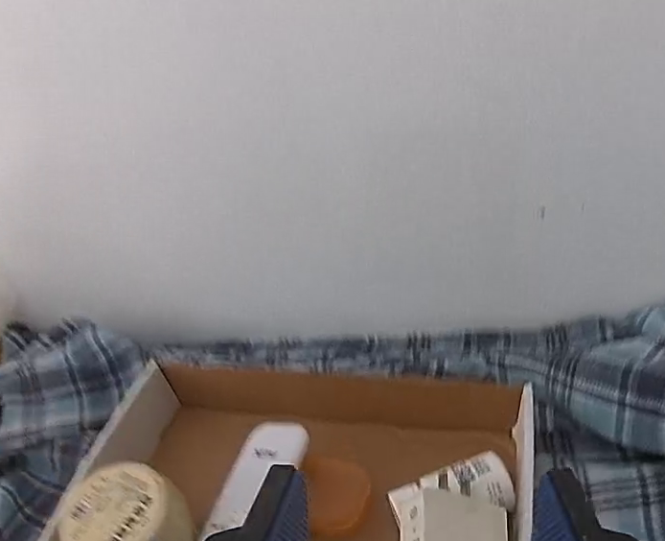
Q: Depth reading at the point at (x=124, y=361) (mm)?
A: 411
Q: What's the distance from my viewpoint to the point at (x=442, y=346) (mm)?
A: 395
Q: What depth does the camera see the point at (x=166, y=303) at (mm)?
A: 452
Q: Report the depth value at the point at (x=539, y=448). In mm, please.
A: 306
Q: Please estimate how far the point at (x=67, y=530) lies from the point at (x=442, y=346). In mm, please.
A: 265
Q: The point at (x=234, y=44) — depth (mm)?
A: 332
Q: How much distance separates the camera from the point at (x=67, y=530) (mm)?
A: 260
Q: How far does the camera sit from the point at (x=647, y=184) (mm)?
A: 319
